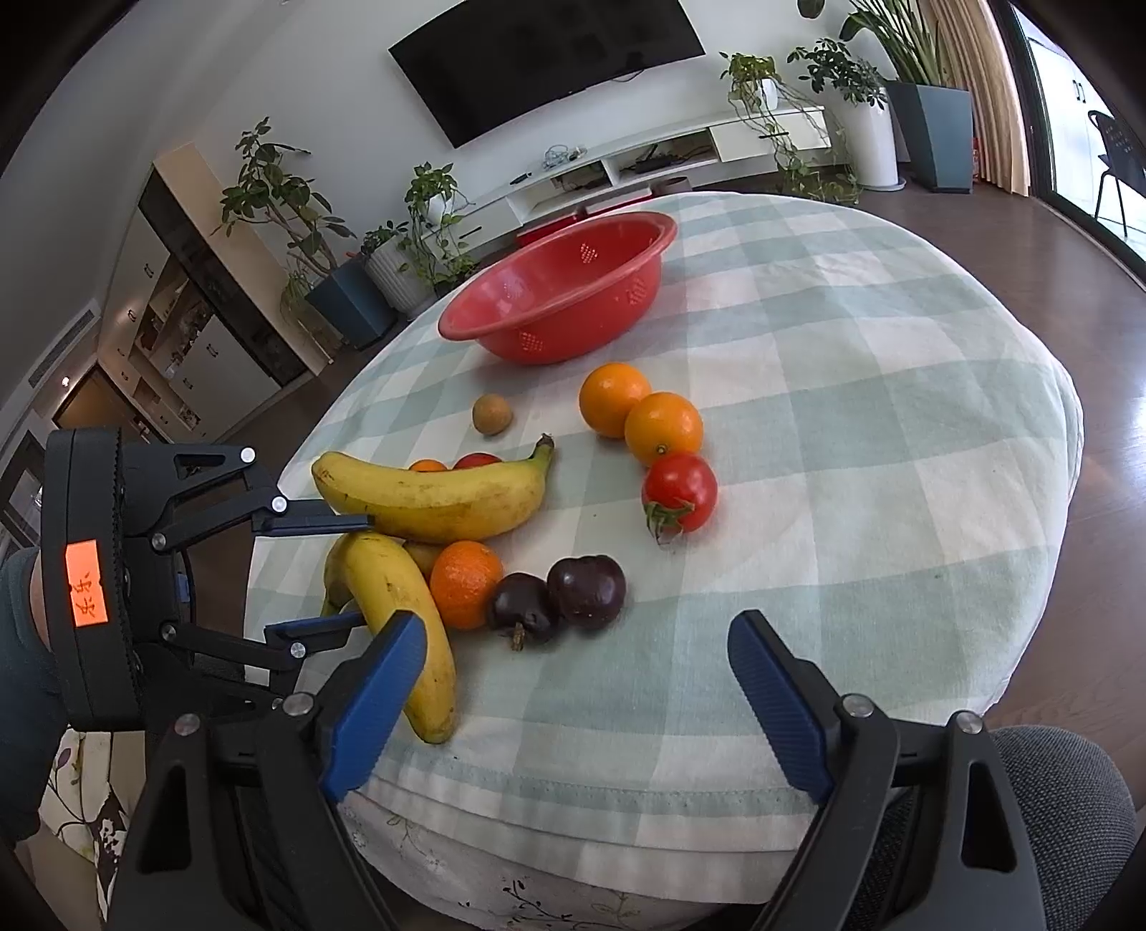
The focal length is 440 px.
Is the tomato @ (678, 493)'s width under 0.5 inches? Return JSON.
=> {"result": false}
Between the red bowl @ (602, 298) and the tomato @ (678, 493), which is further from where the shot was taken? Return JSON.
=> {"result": "red bowl"}
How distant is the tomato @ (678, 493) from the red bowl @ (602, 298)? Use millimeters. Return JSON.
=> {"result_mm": 141}
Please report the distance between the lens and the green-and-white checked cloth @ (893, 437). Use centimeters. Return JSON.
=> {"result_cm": 15.1}
